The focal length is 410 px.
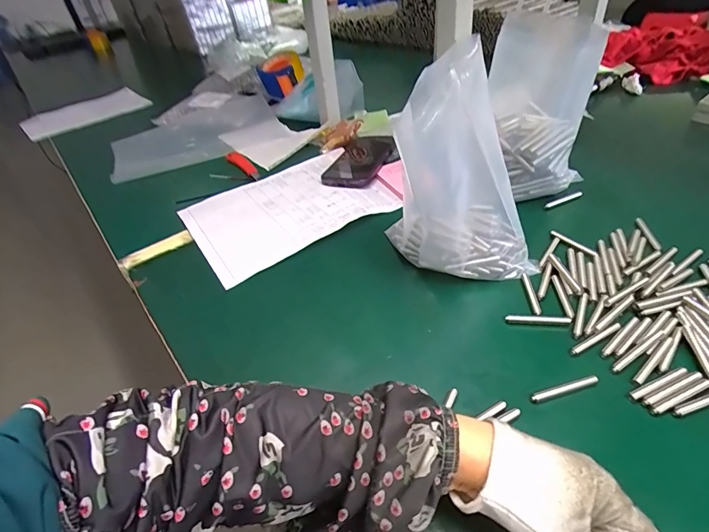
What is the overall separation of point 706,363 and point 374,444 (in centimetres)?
30.4

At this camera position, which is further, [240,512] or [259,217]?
[259,217]

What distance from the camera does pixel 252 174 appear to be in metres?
0.71

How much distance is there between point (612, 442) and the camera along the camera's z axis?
310 mm

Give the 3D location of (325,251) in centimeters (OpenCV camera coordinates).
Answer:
(-3.6, -1.9, 52.2)

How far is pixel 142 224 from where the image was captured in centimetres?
102.9

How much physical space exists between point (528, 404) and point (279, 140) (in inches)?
26.67

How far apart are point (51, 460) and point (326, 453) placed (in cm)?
13.6

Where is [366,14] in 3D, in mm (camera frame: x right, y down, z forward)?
(41, -853, 1399)

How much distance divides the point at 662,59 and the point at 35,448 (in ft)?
3.74

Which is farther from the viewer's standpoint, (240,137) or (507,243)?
(240,137)

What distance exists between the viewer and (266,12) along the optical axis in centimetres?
176.9

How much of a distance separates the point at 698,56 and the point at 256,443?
1070 mm

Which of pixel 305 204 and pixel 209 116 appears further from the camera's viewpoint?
pixel 209 116

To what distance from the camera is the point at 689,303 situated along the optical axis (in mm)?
392

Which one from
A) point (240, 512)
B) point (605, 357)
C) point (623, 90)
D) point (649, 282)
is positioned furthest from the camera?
point (623, 90)

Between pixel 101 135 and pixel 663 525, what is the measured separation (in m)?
1.10

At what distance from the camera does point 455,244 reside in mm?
431

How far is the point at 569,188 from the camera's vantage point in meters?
0.58

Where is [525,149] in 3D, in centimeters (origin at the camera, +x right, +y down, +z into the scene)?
(20.5, -14.0, 49.7)

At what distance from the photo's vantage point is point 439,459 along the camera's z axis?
0.23 metres

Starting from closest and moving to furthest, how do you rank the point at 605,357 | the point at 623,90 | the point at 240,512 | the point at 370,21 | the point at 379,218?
1. the point at 240,512
2. the point at 605,357
3. the point at 379,218
4. the point at 623,90
5. the point at 370,21

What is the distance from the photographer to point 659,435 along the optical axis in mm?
312
